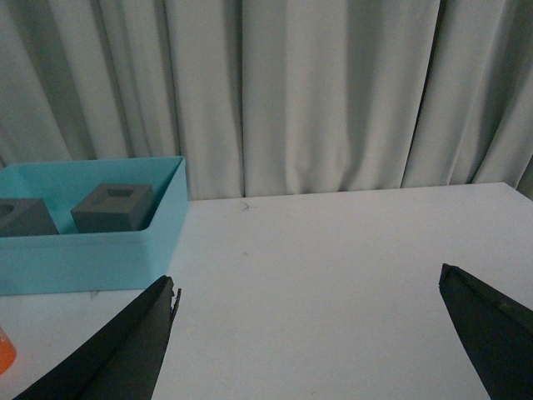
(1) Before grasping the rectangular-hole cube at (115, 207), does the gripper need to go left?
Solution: yep
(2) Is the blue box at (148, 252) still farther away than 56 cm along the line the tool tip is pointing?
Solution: nope
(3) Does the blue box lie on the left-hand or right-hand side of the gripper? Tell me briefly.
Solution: The blue box lies to the gripper's left.
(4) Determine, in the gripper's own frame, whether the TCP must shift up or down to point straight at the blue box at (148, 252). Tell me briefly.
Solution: It's down in the gripper's frame.
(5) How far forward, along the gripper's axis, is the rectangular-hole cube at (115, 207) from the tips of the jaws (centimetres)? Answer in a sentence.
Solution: Measured along the approach axis, the fingertips are short of the rectangular-hole cube at (115, 207) by 34.1 cm.
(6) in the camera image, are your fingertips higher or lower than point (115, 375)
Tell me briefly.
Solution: The fingertips are higher in the camera image.
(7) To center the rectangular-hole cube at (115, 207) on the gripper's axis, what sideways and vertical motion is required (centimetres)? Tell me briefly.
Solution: Go 23.2 cm left and 17.8 cm down.
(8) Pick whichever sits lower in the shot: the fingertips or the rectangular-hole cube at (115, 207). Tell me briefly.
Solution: The fingertips are lower in the shot.
